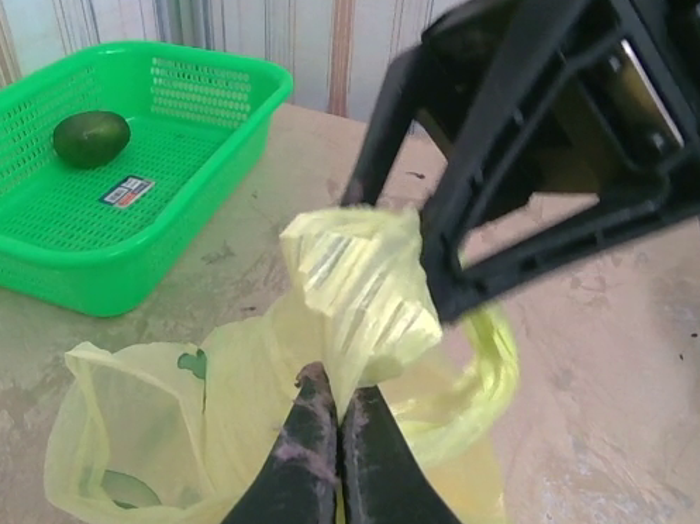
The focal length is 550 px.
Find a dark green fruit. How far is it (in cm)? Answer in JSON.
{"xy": [92, 137], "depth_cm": 58.3}
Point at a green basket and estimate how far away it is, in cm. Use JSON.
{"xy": [20, 221], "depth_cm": 53.3}
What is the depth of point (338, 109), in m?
0.819
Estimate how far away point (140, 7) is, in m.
0.770
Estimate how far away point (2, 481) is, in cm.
33.4
